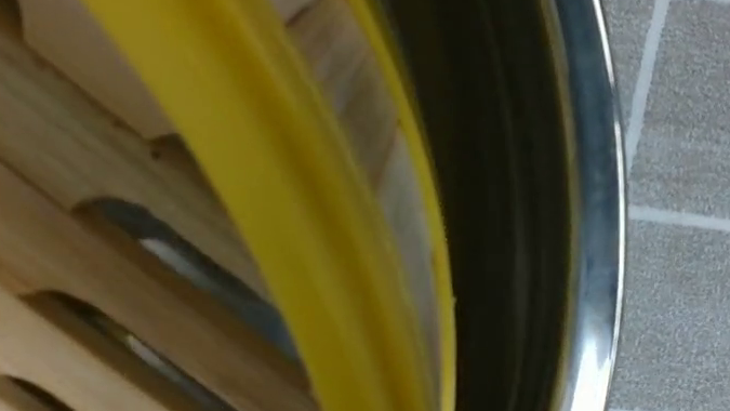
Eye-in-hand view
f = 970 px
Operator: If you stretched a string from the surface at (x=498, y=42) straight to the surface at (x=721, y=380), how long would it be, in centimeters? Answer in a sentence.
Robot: The distance of the surface at (x=498, y=42) from the surface at (x=721, y=380) is about 10.9 centimeters.
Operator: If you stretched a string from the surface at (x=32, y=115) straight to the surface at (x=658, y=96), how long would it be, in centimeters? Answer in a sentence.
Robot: The distance of the surface at (x=32, y=115) from the surface at (x=658, y=96) is about 12.7 centimeters.
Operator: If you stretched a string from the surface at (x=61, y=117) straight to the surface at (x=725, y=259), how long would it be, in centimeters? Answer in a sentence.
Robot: The distance of the surface at (x=61, y=117) from the surface at (x=725, y=259) is about 14.6 centimeters.
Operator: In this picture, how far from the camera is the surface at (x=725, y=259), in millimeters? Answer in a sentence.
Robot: The surface at (x=725, y=259) sits 206 millimeters from the camera.
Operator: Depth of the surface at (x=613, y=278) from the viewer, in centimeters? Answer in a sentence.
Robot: The estimated depth of the surface at (x=613, y=278) from the camera is 15.0 centimeters.
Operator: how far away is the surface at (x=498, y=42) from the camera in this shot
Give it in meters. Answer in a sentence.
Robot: Looking through the camera, the surface at (x=498, y=42) is about 0.145 meters away.
